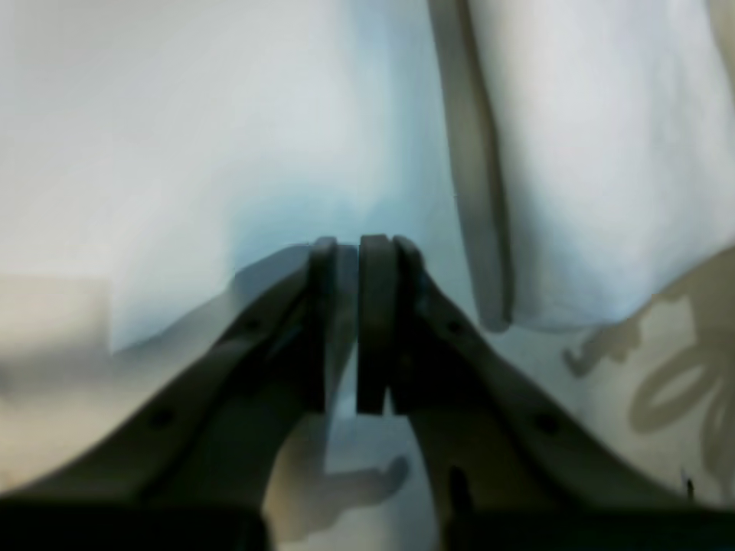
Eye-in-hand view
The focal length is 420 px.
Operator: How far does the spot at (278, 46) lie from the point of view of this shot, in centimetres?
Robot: That's 11.5 cm.
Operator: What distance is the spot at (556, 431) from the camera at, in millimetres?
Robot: Looks like 60 mm.
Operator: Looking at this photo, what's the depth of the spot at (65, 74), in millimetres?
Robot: I'd say 101 mm.
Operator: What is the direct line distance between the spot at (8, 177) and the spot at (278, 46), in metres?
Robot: Around 0.076 m, point to point.
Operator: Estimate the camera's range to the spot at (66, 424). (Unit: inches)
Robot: Roughly 4.5 in.
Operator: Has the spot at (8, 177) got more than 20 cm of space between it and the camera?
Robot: No.
